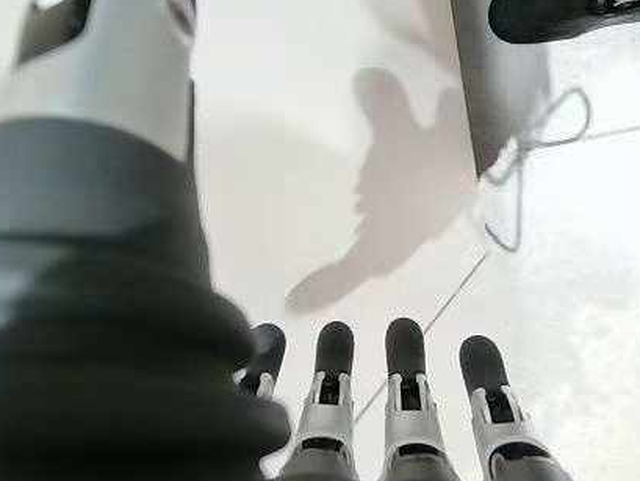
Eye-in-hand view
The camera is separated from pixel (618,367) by 54.3 centimetres.
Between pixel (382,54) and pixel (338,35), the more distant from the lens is pixel (382,54).
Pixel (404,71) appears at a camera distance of 37.6 centimetres.
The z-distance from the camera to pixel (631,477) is 55.1 centimetres.
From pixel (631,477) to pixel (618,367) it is 12.8 centimetres.
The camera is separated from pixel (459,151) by 51.2 centimetres.
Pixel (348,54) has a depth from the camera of 28.3 centimetres.
